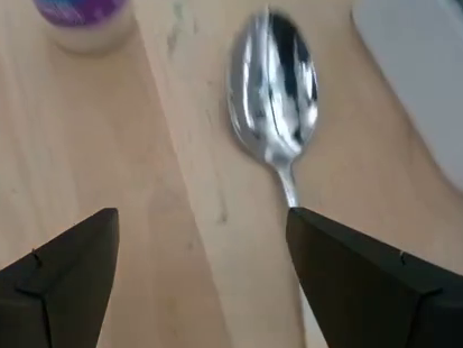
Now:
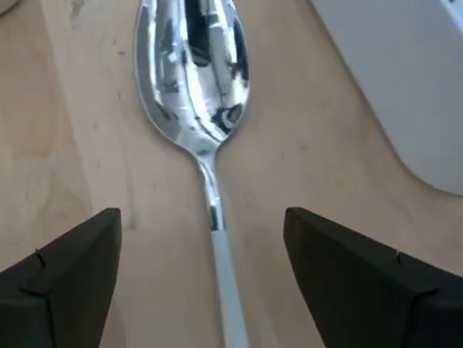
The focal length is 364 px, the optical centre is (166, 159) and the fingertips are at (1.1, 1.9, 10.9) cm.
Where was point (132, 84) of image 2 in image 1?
[221, 108]
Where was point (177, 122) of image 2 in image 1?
[265, 141]
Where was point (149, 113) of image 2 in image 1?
[239, 133]
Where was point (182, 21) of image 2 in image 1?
[270, 64]
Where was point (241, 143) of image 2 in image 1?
[311, 158]
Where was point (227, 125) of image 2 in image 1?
[302, 142]
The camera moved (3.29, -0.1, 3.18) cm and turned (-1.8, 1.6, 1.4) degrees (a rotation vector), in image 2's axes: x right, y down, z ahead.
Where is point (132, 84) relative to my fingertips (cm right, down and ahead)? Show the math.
In image 1: (221, 108)
Lens distortion: small
Corrected for the turn = (221, 108) rotated by (1.8, -1.6, -1.4) degrees = (209, 95)
Disparity in x = 209 − 132 = 77 px
Pixels from centre = 209 − 166 = 43 px
Depth = (focal length × move right − pixels from centre × move ahead) ÷ disparity = (364 × 3.29 − 43 × 3.18) ÷ 77 = (1197.56 − 136.74) ÷ 77 = 1060.82 ÷ 77 = 13.8 cm
Right of the camera = (x − centre x) × depth ÷ focal length = (132 − 166) × 13.8 ÷ 364 = -1.3 cm
Down from the camera = (y − centre y) × depth ÷ focal length = (84 − 159) × 13.8 ÷ 364 = -2.8 cm
Offset = (right, down, depth) − fingertips = (-1.3, -2.8, 13.8) − (1.1, 1.9, 10.9) = (-2.4, -4.7, 2.9) cm
Would closing now pinch that exact spot? no
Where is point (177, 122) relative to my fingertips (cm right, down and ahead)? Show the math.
In image 1: (265, 141)
Lens distortion: small
Corrected for the turn = (265, 141) rotated by (1.8, -1.6, -1.4) degrees = (254, 127)
Disparity in x = 254 − 177 = 77 px
Pixels from centre = 254 − 166 = 88 px
Depth = (focal length × move right − pixels from centre × move ahead) ÷ disparity = (364 × 3.29 − 88 × 3.18) ÷ 77 = (1197.56 − 279.84) ÷ 77 = 917.72 ÷ 77 = 11.9 cm
Right of the camera = (x − centre x) × depth ÷ focal length = (177 − 166) × 11.9 ÷ 364 = 0.4 cm
Down from the camera = (y − centre y) × depth ÷ focal length = (122 − 159) × 11.9 ÷ 364 = -1.2 cm
Offset = (right, down, depth) − fingertips = (0.4, -1.2, 11.9) − (1.1, 1.9, 10.9) = (-0.7, -3.1, 1.0) cm
Would closing now pinch that exact spot? no
